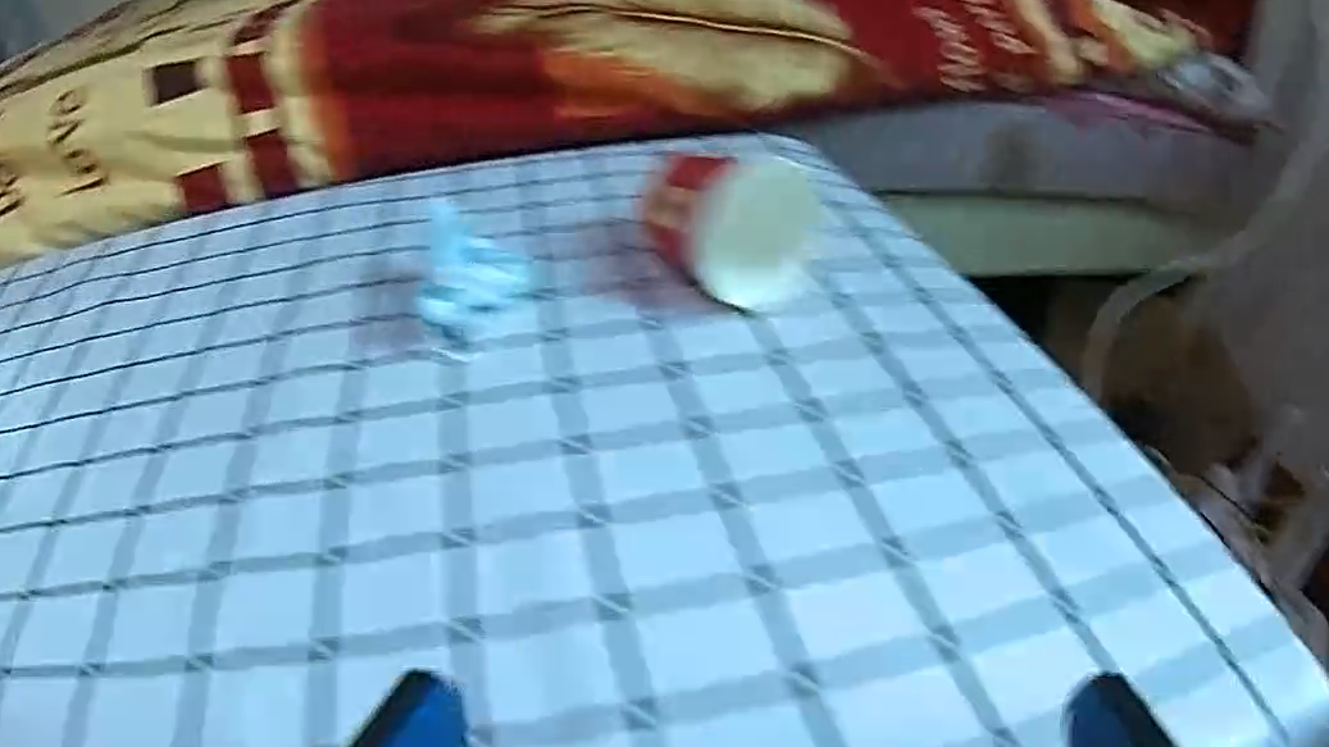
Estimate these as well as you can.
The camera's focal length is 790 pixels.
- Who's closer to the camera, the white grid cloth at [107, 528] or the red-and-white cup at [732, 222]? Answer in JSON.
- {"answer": "white grid cloth"}
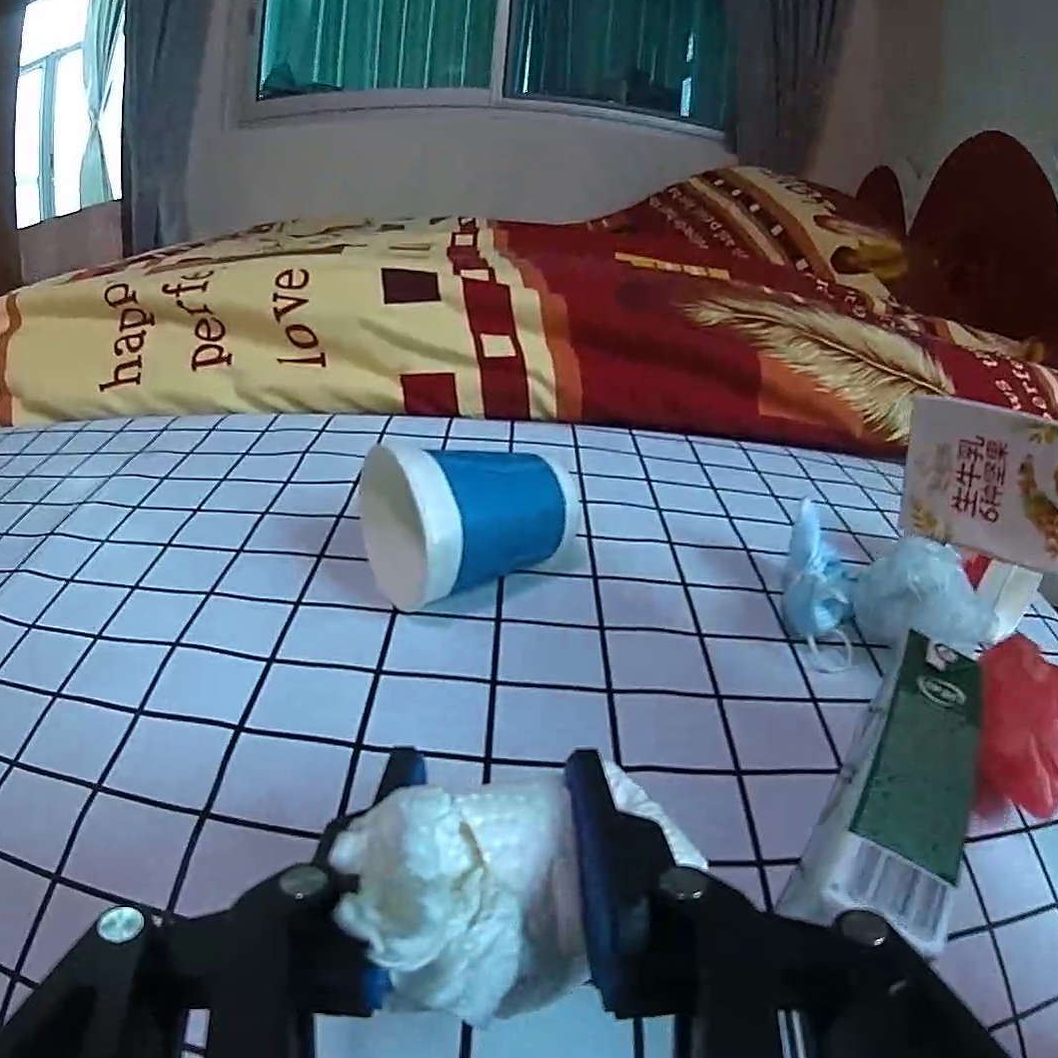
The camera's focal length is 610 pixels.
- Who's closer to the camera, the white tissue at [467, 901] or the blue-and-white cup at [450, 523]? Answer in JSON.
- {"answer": "white tissue"}
